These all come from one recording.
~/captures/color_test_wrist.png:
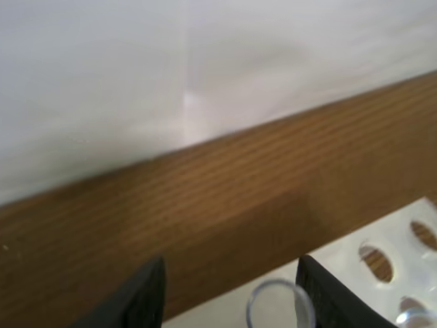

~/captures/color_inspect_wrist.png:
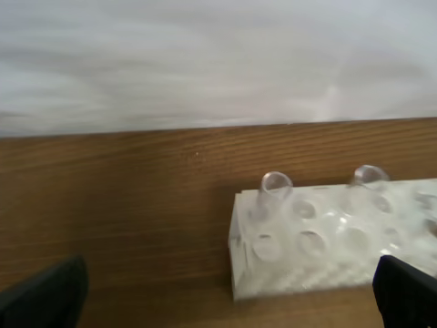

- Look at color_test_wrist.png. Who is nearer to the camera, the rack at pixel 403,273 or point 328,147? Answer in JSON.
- {"result": "rack at pixel 403,273"}
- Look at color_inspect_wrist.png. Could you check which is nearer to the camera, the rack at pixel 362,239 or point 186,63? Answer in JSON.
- {"result": "rack at pixel 362,239"}
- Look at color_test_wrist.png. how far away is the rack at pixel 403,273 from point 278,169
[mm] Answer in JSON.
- {"result_mm": 152}
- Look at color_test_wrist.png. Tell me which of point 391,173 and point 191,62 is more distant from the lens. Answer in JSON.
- {"result": "point 391,173"}
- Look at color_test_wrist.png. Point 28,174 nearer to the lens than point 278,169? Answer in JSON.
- {"result": true}
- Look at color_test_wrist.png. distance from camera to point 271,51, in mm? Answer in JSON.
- {"result_mm": 235}
